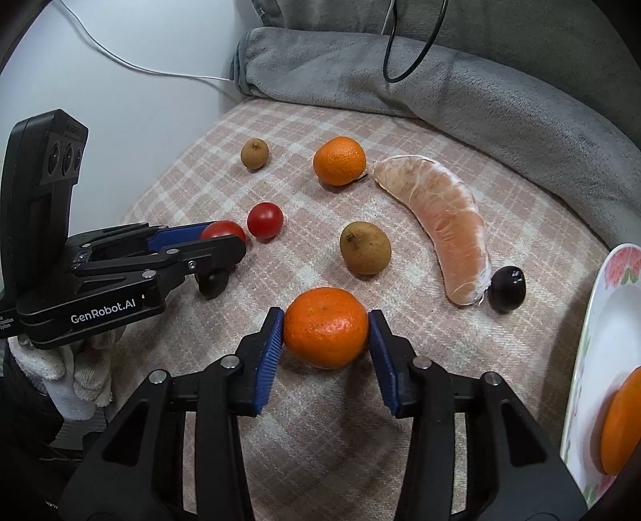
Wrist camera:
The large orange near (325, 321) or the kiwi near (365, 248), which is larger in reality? the large orange
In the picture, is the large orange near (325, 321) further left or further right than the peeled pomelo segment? left
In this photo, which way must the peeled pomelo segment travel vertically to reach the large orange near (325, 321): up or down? down
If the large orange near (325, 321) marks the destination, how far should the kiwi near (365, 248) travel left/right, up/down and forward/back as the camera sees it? left by 2.0 cm, then down by 3.1 cm, then back by 2.1 cm
